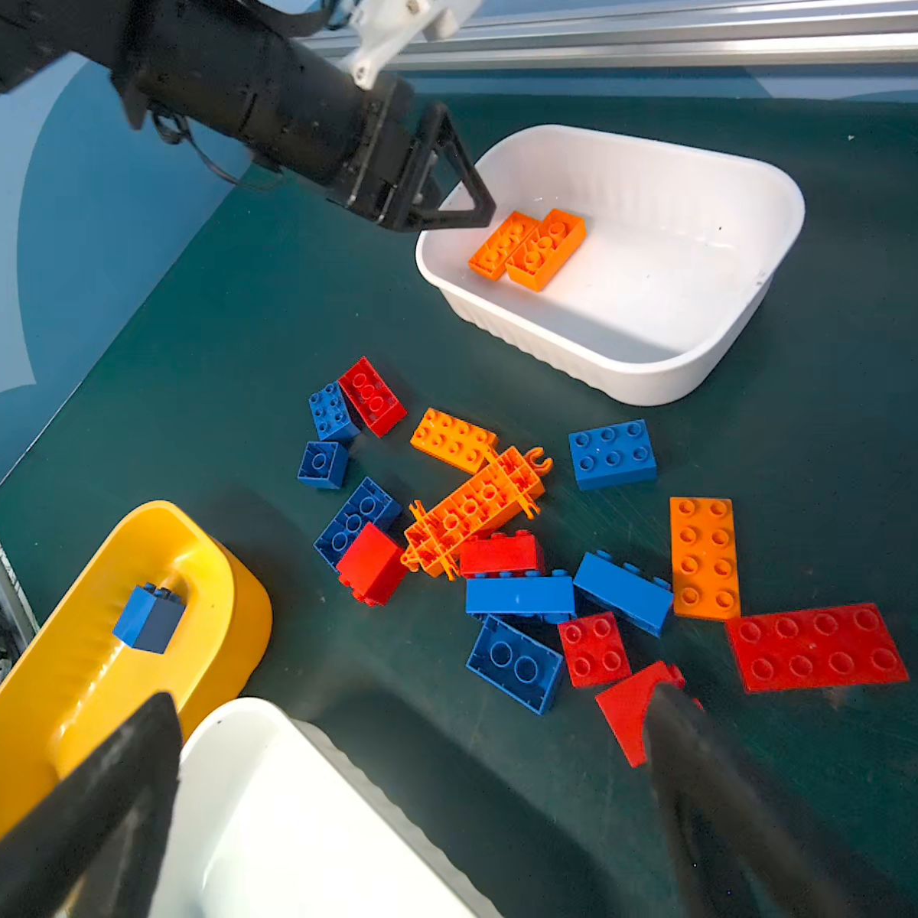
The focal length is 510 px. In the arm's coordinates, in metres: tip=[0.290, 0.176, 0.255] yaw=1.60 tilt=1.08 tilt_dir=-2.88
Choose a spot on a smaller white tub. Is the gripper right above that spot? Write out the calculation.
Smaller white tub: pixel (695, 218)
Spot straight below the gripper: (570, 748)
Error right in the image ≈ 0.151 m
Error up in the image ≈ 0.314 m
Image right, in the arm's axes = (cos(yaw), sin(yaw)) = (cos(1.60), sin(1.60)) = (-0.029, 1.000)
Image up, in the arm's axes = (-sin(yaw), cos(yaw)) = (-1.000, -0.029)
Move = error right × image right + error up × image up = 0.151 × (-0.029, 1.000) + 0.314 × (-1.000, -0.029) = (-0.318, 0.142) m
New position = tip + move = (0.290, 0.176) + (-0.318, 0.142) = (-0.028, 0.318) m
Length of the move = √((-0.318)² + 0.142²) = 0.348 m
Lined up (within 0.02 m)? 0.348 ≥ 0.02, so no
